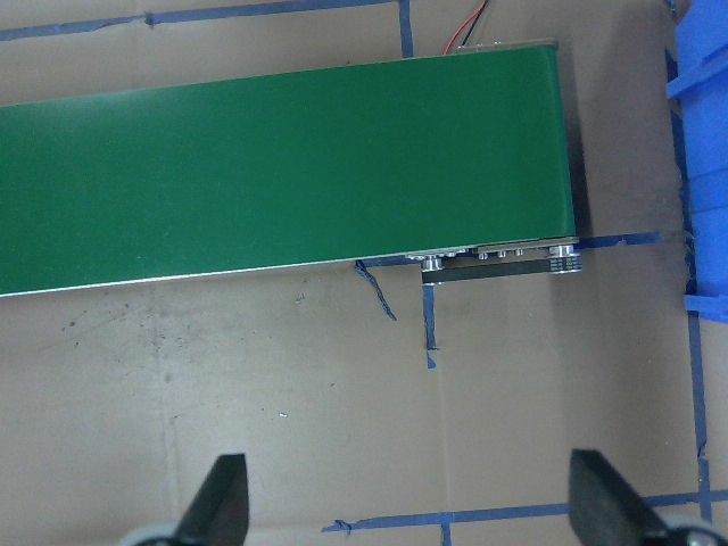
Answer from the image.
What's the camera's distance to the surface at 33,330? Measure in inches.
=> 19.3 in
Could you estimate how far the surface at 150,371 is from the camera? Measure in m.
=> 0.490 m
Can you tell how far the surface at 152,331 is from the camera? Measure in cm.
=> 48.9 cm
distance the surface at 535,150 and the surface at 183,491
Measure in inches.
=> 17.0 in
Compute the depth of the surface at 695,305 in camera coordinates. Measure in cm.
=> 45.8 cm
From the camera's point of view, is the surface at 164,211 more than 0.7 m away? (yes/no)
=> No
